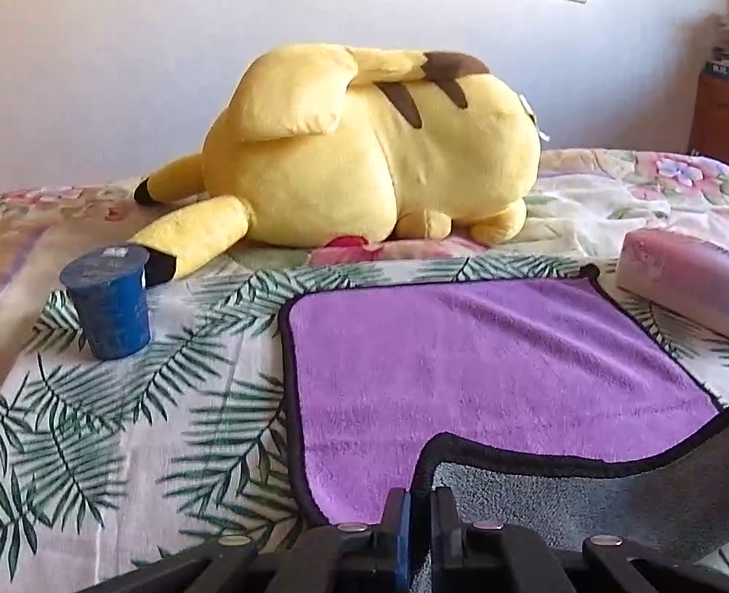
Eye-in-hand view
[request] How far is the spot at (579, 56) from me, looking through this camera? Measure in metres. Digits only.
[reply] 1.499
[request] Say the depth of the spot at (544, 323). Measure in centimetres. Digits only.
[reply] 39.4
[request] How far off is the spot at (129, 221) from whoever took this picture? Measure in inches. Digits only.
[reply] 25.9
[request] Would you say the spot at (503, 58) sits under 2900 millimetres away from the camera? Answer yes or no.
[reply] Yes
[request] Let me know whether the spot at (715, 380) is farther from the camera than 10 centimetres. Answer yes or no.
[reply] Yes
